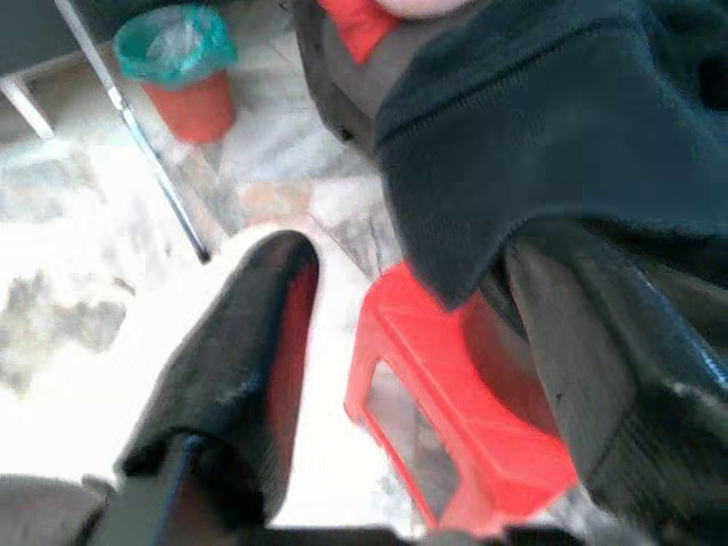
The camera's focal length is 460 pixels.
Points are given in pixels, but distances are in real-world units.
I'm wondering how far the spot at (x=200, y=166) is from the spot at (x=484, y=473). Answer in a sentence.
Answer:
The real-world distance between the spot at (x=484, y=473) and the spot at (x=200, y=166) is approximately 854 mm.
What's the range from the camera to the spot at (x=200, y=166)? Answer in a sentence.
Answer:
In this image, the depth of the spot at (x=200, y=166) is roughly 981 mm.
Which one is closer to the lens, the spot at (x=543, y=35) or the spot at (x=279, y=503), in this image? Answer in a sentence.
Answer:
The spot at (x=543, y=35) and the spot at (x=279, y=503) differ in depth, and the closer of them is the spot at (x=279, y=503).
